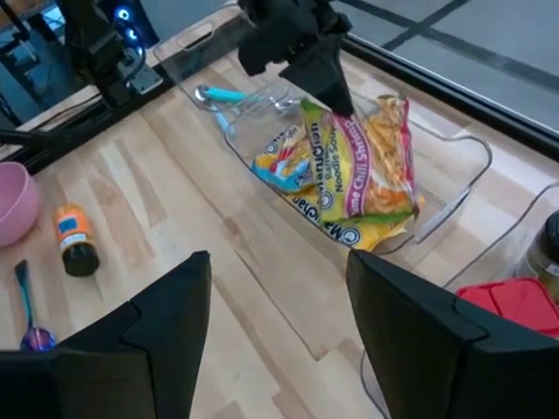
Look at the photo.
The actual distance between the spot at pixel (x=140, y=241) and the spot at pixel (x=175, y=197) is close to 8.3 centimetres.
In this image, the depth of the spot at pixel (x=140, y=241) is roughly 52.2 centimetres.
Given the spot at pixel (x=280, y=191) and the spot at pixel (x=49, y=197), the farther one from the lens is the spot at pixel (x=49, y=197).
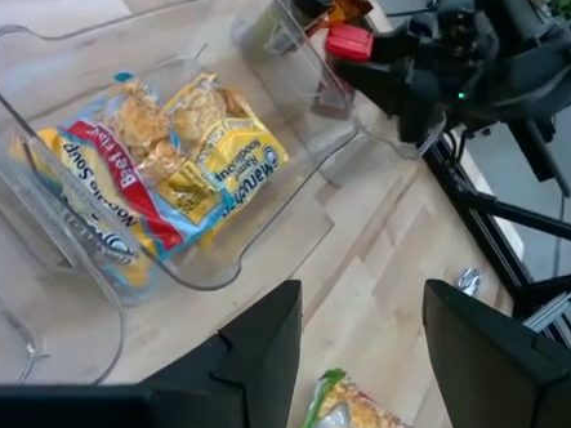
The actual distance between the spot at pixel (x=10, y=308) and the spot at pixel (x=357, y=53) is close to 36.1 centimetres.
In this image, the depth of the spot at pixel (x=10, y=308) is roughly 26.7 centimetres.
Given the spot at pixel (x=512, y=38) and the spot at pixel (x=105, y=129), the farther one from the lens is the spot at pixel (x=512, y=38).
